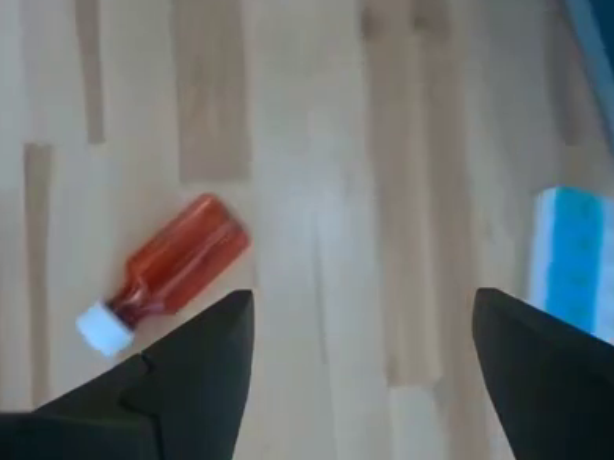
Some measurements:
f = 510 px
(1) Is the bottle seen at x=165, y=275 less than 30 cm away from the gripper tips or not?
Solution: Yes
